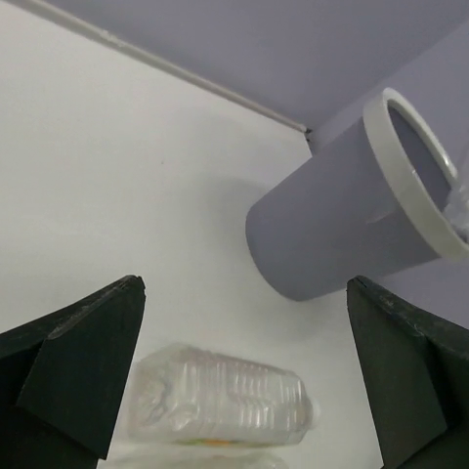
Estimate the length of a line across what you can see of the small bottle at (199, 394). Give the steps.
Actual span ≈ 19.8 cm
Endpoints: (131, 390), (310, 403)
Span in pixels = √((310 - 131)² + (403 - 390)²) = 179 px
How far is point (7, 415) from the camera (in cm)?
6.9
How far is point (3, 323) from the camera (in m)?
0.315
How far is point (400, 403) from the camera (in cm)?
9.7
